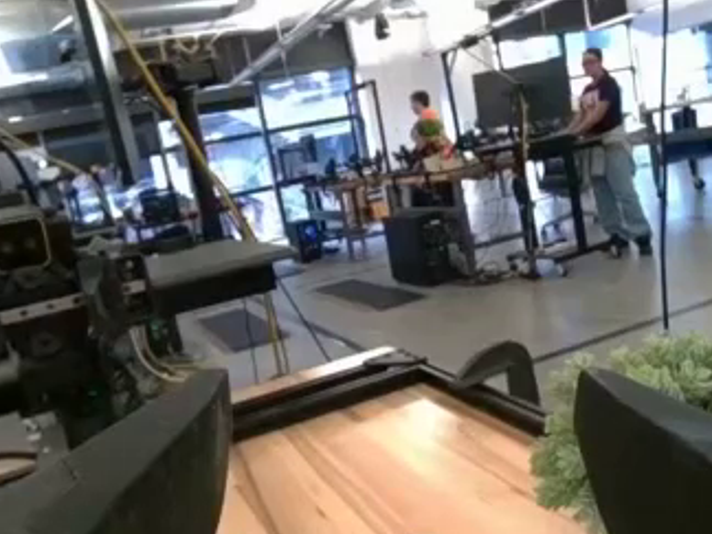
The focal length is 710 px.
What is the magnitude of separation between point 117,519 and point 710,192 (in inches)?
263.99

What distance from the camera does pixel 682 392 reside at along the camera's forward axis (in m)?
0.36

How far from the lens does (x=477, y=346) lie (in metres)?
3.57

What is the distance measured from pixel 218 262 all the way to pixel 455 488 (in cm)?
67.8

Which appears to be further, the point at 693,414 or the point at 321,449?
the point at 321,449

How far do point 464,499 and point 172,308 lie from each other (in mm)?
661

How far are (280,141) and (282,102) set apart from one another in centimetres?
30.8

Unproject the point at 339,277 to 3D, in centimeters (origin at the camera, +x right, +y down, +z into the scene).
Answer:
(-13.6, 8.8, 570.6)

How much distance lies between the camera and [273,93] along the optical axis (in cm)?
558.4

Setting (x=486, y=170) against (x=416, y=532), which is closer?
(x=416, y=532)

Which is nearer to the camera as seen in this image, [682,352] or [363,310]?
[682,352]

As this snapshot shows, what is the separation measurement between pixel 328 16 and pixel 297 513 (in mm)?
5290

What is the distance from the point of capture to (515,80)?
4608 millimetres

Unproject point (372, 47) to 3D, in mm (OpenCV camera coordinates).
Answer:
(126, -1739, 5662)

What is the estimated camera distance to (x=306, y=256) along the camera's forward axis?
19.272ft

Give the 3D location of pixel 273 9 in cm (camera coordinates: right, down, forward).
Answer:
(-62.3, -193.0, 535.9)

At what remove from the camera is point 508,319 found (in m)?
3.96

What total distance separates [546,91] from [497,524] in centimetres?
448.7

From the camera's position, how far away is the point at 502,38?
5699 millimetres

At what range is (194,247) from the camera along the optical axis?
1.44 metres

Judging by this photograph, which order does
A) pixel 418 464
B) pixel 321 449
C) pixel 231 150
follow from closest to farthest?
1. pixel 418 464
2. pixel 321 449
3. pixel 231 150

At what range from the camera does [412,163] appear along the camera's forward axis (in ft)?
17.80

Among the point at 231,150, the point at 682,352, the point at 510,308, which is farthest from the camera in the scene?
the point at 231,150
